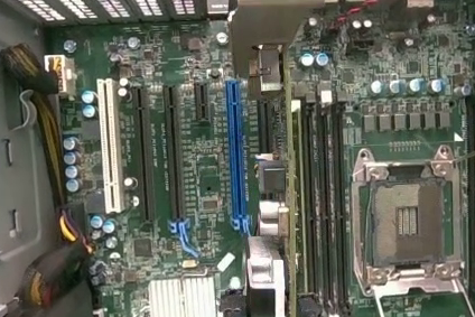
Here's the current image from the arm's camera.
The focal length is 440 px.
estimated width of the empty CPU socket near (406, 222) ... 0.051m.
farther object (the gpu near (267, 305) | the motherboard near (197, 182)) ... The motherboard.
the empty CPU socket near (406, 222) depth (from camera) ... 0.306m.
